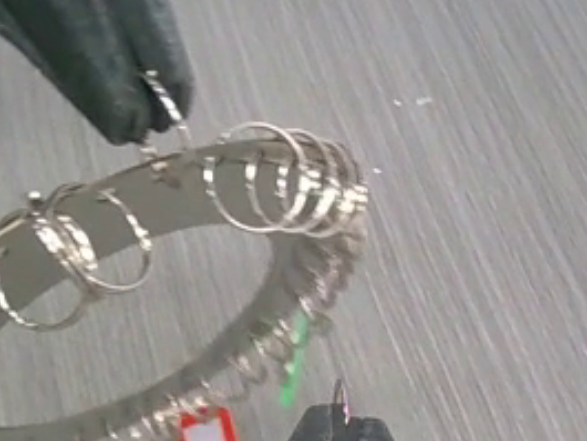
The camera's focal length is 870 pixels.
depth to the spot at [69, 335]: 38.4 cm.
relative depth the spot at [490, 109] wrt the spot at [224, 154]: 34.9 cm.
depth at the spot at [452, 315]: 43.5 cm.
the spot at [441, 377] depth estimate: 41.2 cm.
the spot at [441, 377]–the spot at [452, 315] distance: 3.7 cm.
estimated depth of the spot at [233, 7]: 52.9 cm.
